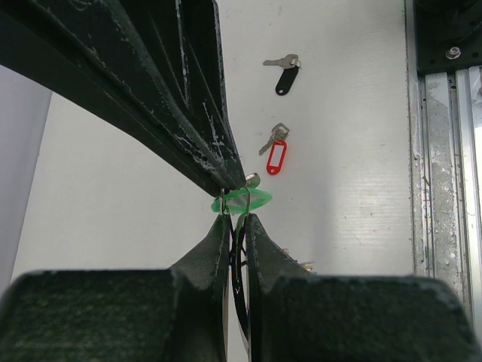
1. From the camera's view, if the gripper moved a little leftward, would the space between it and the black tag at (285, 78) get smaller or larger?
Larger.
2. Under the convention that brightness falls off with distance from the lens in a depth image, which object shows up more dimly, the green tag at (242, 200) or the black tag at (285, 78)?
The black tag.
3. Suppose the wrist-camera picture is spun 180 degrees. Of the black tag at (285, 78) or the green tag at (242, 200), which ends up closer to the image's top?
The green tag.
